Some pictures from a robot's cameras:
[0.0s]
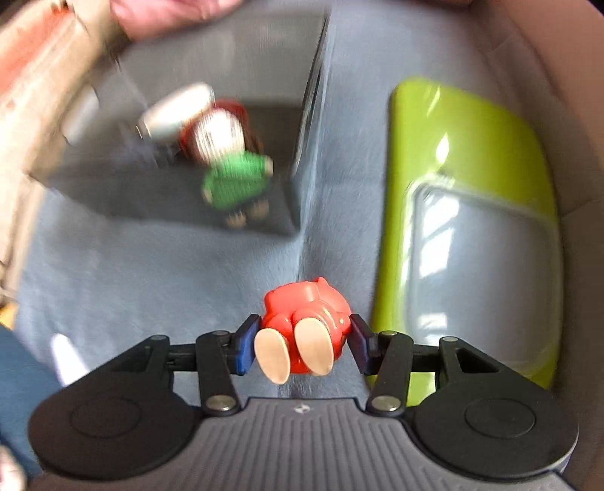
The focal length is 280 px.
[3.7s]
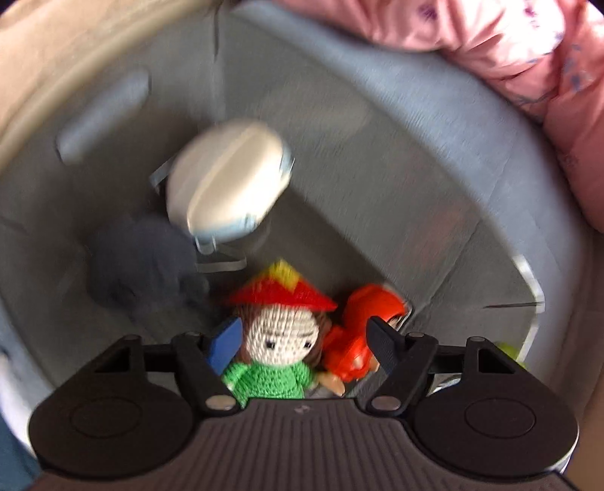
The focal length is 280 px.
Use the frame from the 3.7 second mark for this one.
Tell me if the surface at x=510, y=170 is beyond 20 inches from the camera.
no
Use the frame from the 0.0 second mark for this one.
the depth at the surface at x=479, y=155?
Approximately 12.5 inches.
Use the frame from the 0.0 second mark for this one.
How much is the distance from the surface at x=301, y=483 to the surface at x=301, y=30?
Roughly 24.5 inches in a straight line.
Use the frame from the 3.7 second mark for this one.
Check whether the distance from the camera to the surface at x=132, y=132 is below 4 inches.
no
